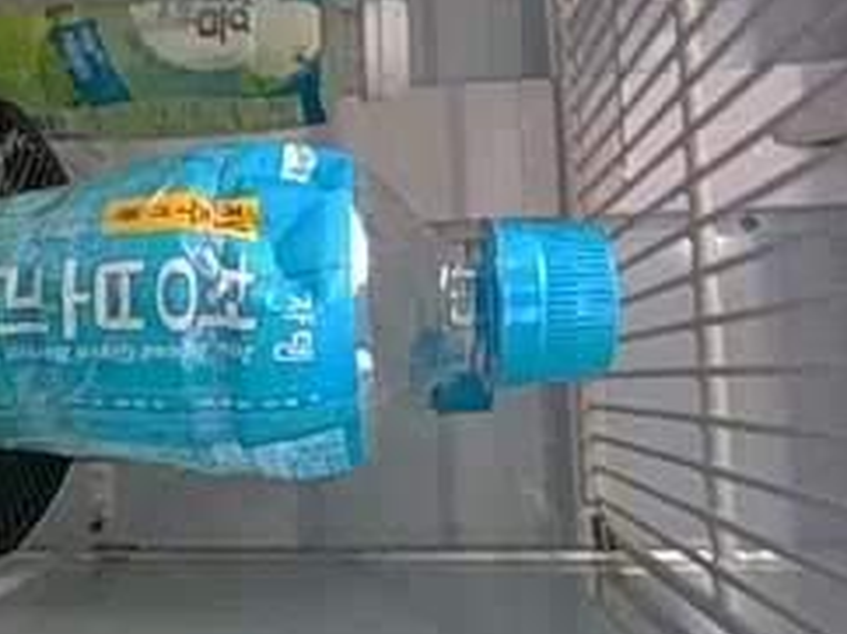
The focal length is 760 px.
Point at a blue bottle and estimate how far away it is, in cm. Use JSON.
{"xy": [183, 317], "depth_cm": 11.9}
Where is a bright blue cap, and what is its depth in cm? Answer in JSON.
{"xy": [544, 324], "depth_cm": 10.9}
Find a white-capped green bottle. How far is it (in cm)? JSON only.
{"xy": [243, 61], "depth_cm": 29.0}
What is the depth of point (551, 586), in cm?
35.5
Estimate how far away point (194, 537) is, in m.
0.448
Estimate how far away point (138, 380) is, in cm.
12.3
